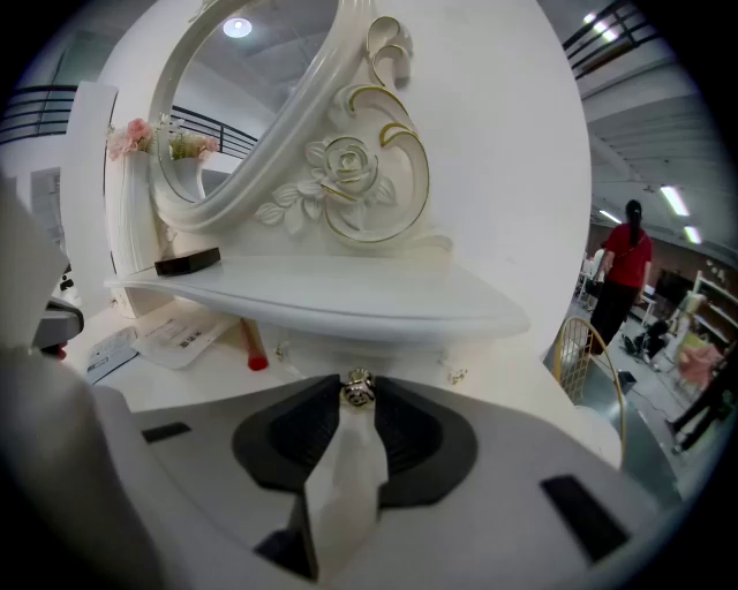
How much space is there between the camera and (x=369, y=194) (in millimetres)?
163

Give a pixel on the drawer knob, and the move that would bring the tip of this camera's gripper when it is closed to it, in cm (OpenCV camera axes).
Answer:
[358,390], offset (0.4, 0.6, -0.6)

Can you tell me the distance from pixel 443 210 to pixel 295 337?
0.631ft

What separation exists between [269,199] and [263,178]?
0.094 ft

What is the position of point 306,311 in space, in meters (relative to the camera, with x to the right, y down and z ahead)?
(-0.027, 0.008, 0.082)

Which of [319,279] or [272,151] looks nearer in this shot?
[319,279]

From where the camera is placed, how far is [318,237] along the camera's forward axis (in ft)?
0.655

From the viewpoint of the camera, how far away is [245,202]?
0.606ft

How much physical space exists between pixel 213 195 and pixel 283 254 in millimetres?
138

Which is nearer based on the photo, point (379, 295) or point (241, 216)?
point (379, 295)

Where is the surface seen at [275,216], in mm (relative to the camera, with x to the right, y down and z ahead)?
(-111, -101, 197)

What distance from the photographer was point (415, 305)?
0.284 feet

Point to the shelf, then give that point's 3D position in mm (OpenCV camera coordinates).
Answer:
[346,294], at (-9, 0, 98)

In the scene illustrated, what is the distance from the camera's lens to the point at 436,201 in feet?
0.551

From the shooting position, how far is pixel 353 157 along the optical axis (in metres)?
0.145

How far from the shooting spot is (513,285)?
0.196m

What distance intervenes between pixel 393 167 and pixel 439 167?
53 millimetres

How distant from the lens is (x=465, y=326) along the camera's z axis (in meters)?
0.072

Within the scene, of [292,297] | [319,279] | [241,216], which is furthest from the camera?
[241,216]
